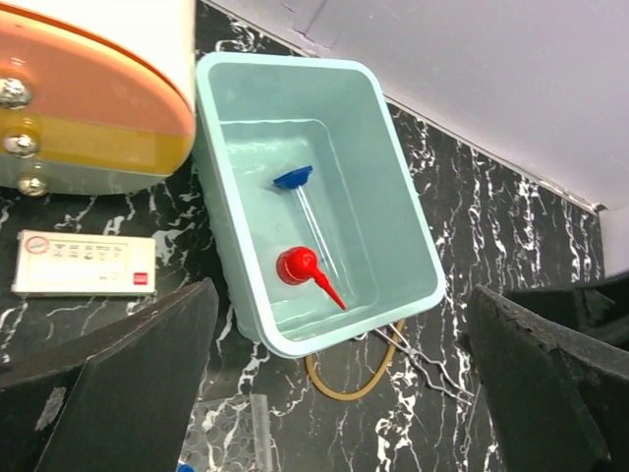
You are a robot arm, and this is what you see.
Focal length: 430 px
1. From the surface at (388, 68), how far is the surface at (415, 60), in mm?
44 millimeters.
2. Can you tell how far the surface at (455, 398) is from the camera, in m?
0.590 meters.
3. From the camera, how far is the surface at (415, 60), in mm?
654 millimeters.
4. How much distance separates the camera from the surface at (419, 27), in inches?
23.6 inches.
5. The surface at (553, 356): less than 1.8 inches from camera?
No.
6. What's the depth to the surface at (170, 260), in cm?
47.7 centimeters.
